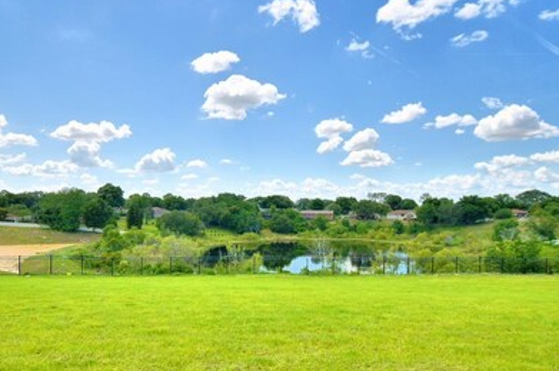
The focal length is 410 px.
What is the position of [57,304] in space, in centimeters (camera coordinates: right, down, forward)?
(-597, 322, 1011)

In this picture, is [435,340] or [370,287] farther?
[370,287]

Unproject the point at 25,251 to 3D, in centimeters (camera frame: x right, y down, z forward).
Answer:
(-3437, 897, 5063)

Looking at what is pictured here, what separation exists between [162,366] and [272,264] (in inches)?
1546

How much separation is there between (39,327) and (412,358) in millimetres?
7105

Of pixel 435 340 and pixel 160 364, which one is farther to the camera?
pixel 435 340

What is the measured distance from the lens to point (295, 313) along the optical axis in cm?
993

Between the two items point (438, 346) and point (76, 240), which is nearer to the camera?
point (438, 346)

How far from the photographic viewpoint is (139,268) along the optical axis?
31.4 metres

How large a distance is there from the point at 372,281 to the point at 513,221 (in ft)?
181

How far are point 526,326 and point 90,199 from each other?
7771cm

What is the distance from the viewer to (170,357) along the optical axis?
20.2 ft

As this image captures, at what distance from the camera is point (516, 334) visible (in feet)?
28.4

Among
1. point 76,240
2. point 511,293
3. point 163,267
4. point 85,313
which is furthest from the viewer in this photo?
point 76,240

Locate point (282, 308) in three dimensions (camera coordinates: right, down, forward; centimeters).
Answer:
(3, 323, 1049)

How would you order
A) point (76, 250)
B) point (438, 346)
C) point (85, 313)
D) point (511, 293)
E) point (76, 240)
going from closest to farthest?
point (438, 346)
point (85, 313)
point (511, 293)
point (76, 250)
point (76, 240)

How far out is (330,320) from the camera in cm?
922

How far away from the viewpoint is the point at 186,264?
31.9 m

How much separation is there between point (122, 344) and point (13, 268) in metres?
34.2

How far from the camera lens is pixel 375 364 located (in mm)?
6352

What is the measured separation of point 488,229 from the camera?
82.6m

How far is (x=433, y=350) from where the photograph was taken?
7.26 metres

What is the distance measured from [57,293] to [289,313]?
26.1 feet
